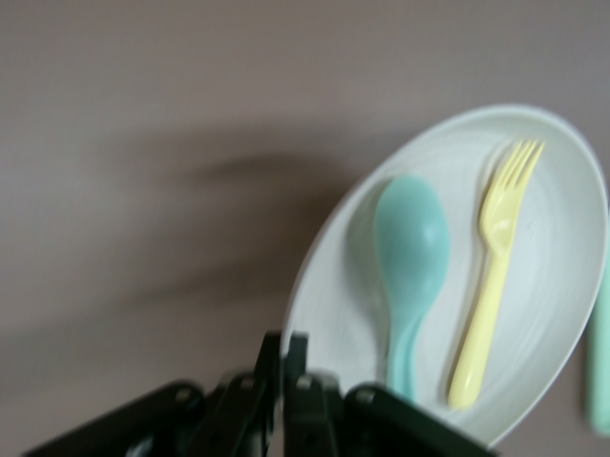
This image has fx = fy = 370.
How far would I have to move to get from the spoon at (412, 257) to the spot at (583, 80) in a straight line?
Around 289 millimetres.

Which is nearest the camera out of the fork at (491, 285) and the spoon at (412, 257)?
The spoon, I think.

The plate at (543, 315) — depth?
The plate at (543, 315) sits about 220 millimetres away.

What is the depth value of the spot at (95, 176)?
Its depth is about 200 millimetres.

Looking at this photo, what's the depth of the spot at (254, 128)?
226 millimetres from the camera.

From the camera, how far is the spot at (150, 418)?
The depth is 98 millimetres.

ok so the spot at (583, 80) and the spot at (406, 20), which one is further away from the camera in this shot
I think the spot at (583, 80).

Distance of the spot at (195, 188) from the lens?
218 millimetres, roughly.

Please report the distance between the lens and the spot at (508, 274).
I'd estimate 209 millimetres.

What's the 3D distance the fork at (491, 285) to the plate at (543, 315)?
52 millimetres or so.

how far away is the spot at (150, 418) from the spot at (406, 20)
Straight line: 270 millimetres.

